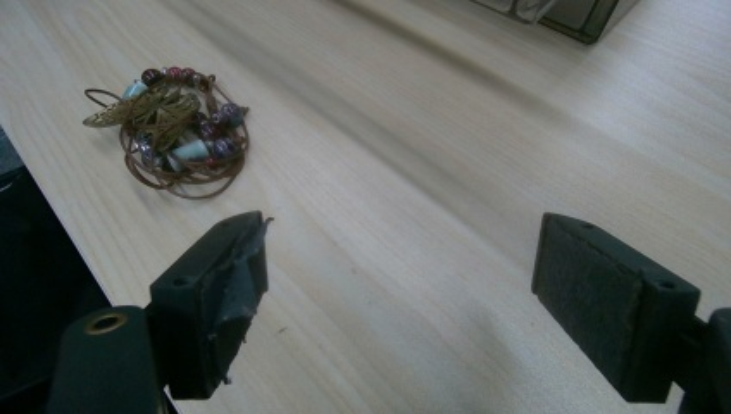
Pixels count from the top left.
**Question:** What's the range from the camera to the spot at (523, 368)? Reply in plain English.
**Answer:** The spot at (523, 368) has a depth from the camera of 11.7 cm.

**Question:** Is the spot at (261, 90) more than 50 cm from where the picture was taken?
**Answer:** No

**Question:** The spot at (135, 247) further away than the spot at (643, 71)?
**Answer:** No

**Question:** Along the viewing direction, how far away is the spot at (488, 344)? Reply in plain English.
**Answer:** Relative to the camera, the spot at (488, 344) sits at a depth of 12.1 cm.

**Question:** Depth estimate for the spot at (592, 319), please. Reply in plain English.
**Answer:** The camera sees the spot at (592, 319) at a depth of 7.5 cm.

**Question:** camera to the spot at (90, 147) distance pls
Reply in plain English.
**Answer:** The image puts the spot at (90, 147) at a depth of 17.1 cm.

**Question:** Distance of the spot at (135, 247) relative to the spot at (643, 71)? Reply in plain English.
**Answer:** The straight-line distance between the spot at (643, 71) and the spot at (135, 247) is 24.1 cm.

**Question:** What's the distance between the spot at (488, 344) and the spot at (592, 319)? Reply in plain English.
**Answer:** The spot at (488, 344) and the spot at (592, 319) sit about 5.1 cm from each other.

